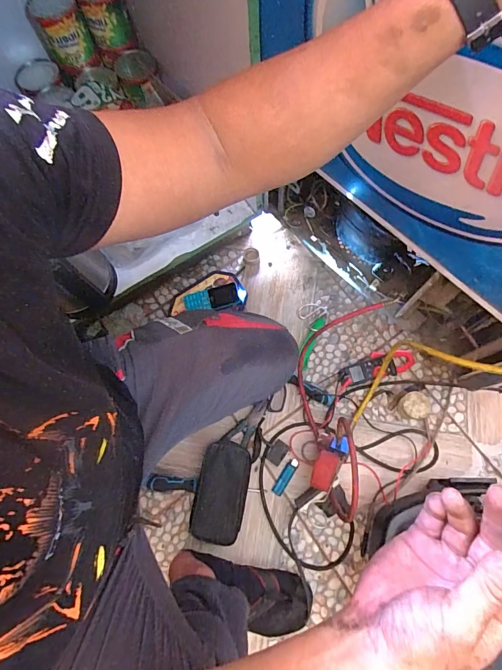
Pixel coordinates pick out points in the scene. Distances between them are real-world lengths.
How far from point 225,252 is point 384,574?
82.2 cm

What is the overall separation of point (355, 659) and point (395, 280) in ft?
2.273

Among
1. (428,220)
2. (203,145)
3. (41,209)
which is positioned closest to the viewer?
(41,209)

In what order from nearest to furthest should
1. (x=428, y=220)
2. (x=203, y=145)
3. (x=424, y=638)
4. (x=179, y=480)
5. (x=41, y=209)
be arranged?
(x=41, y=209), (x=424, y=638), (x=203, y=145), (x=428, y=220), (x=179, y=480)

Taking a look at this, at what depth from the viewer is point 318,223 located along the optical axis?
2.843 feet

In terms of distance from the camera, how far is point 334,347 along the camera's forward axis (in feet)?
2.963

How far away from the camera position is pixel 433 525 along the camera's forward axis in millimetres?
313

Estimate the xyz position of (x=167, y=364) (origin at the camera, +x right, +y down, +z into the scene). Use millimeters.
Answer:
(-128, 44, 596)

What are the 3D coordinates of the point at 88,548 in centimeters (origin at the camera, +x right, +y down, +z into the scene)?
(-12.9, 16.9, 31.7)

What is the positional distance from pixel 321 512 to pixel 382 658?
1.868ft

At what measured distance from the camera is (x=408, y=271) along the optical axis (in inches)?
31.56

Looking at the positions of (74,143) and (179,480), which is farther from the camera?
(179,480)

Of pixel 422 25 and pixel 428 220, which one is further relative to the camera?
pixel 428 220

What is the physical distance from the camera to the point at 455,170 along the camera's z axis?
424 mm

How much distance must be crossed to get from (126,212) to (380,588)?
0.333 metres

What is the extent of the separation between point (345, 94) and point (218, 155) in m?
0.112

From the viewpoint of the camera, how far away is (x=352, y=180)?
563 mm

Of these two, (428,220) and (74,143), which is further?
(428,220)

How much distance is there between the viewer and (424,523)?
316 millimetres

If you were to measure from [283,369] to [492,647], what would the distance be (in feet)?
1.624

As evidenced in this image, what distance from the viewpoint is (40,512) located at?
260mm

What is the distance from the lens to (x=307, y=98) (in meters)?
0.279

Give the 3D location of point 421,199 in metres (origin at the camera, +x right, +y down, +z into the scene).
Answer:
(0.230, -0.184, 0.491)
